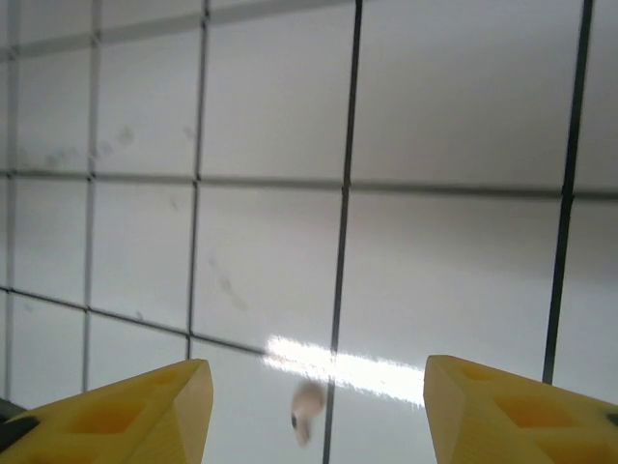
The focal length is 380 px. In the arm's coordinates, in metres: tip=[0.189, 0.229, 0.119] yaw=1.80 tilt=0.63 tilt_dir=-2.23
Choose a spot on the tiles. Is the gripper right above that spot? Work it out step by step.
Tiles: pixel (444, 116)
Where the gripper would land: (406, 306)
Gap right in the image ≈ 0.021 m
Gap up in the image ≈ 0.091 m
Image right, in the arm's axes = (cos(yaw), sin(yaw)) = (cos(1.80), sin(1.80)) = (-0.227, 0.974)
Image up, in the arm's axes = (-sin(yaw), cos(yaw)) = (-0.974, -0.227)
Move = gap right × image right + gap up × image up = 0.021 × (-0.227, 0.974) + 0.091 × (-0.974, -0.227) = (-0.093, 0.000) m
Target = tip + move = (0.189, 0.229) + (-0.093, 0.000) = (0.096, 0.229) m
Distance to move = √((-0.093)² + 0.000²) = 0.093 m
Lined up (within 0.02 m)? 0.093 ≥ 0.02, so no
